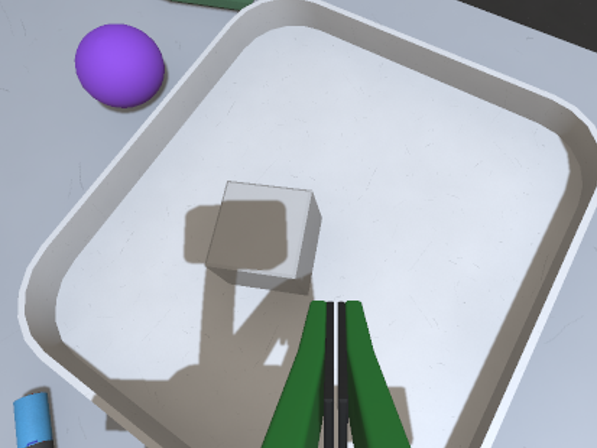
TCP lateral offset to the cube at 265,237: 32 millimetres left
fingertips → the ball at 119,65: 204 millimetres
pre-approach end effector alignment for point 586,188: 128 millimetres right and 6 millimetres up
